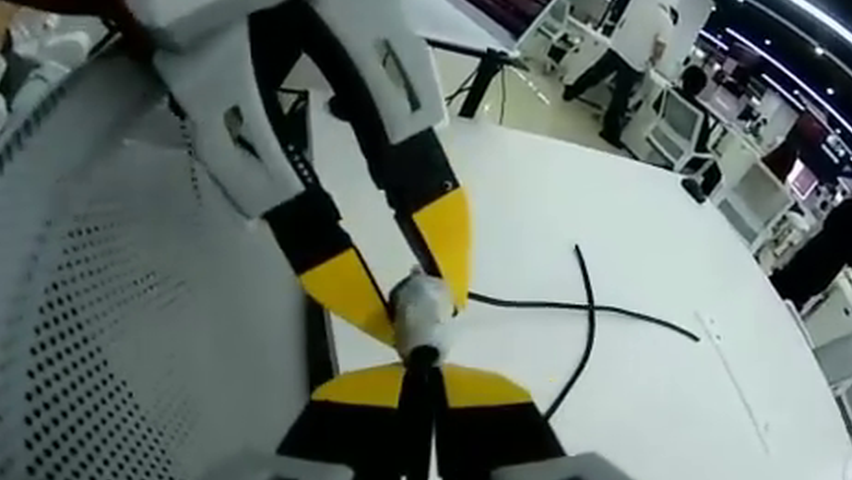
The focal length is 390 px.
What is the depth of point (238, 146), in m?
0.105
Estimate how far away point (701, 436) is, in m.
0.320
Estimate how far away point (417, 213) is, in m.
0.132
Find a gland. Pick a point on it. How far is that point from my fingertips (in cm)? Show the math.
Where the fingertips would meet: at (437, 371), depth ≈ 12.5 cm
Gland: at (419, 300), depth ≈ 12.6 cm
Ahead = object depth - fingertip depth = 12.6 - 12.5 = 0.1 cm
Right of the fingertips ≈ -0.6 cm
Down from the fingertips ≈ -2.6 cm
Distance = sqrt(ahead^2 + right^2 + down^2) = sqrt(0.1^2 + (-0.6)^2 + (-2.6)^2) = 2.7 cm
